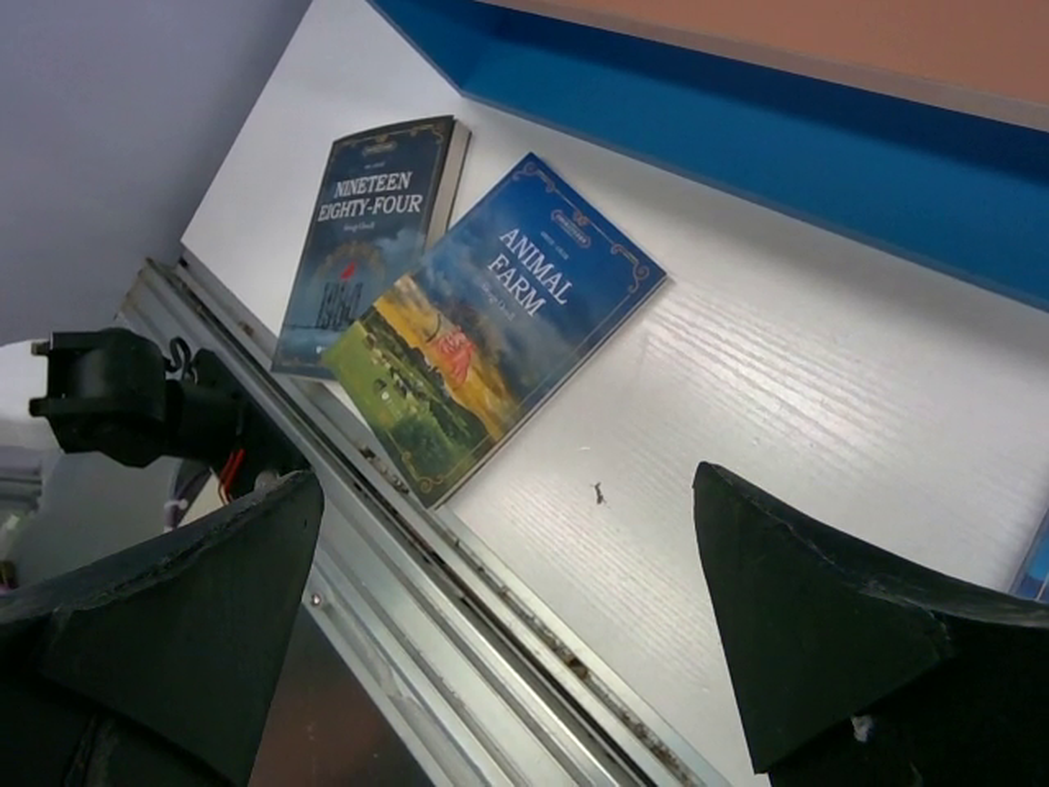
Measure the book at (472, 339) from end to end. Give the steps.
Physical size ≈ 20.4 cm
Endpoints: (377, 435), (598, 214)
Apparent size = √((598 - 377)² + (435 - 214)²) = 313 px
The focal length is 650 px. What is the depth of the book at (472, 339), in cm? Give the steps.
Distance from the camera = focal length · physical size / apparent size = 650 · 20.4 / 313 = 42.4 cm
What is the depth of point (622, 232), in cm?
39.9
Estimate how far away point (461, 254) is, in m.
0.442
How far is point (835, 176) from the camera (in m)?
0.330
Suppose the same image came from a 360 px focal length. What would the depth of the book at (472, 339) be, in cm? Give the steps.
Distance from the camera = focal length · physical size / apparent size = 360 · 20.4 / 313 = 23.5 cm
